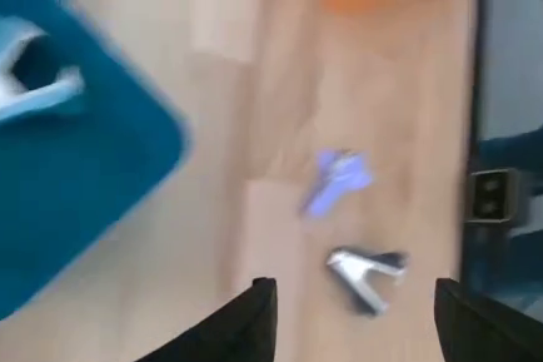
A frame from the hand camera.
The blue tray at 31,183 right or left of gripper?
left

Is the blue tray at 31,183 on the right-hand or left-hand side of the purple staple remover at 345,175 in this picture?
left

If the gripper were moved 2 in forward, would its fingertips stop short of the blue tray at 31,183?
Yep.

